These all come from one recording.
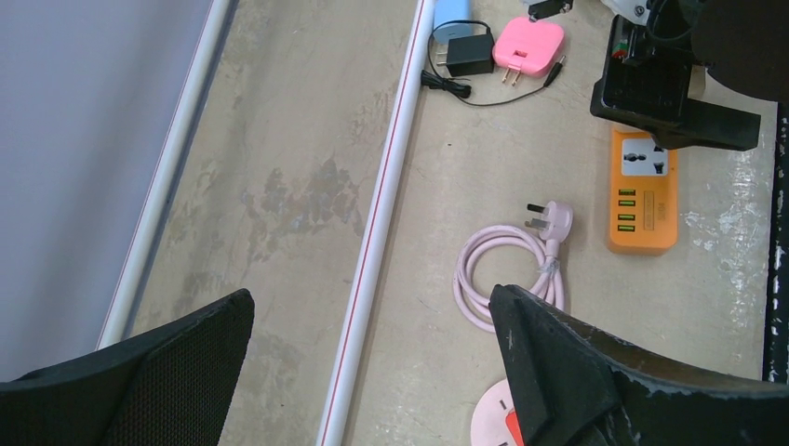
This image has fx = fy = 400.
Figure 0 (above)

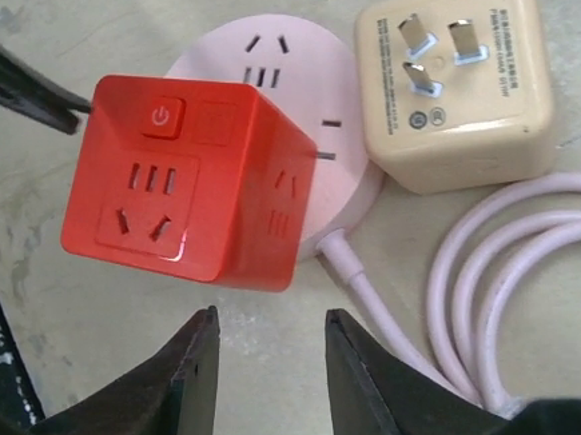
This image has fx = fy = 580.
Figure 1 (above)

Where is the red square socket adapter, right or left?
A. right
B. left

B. left

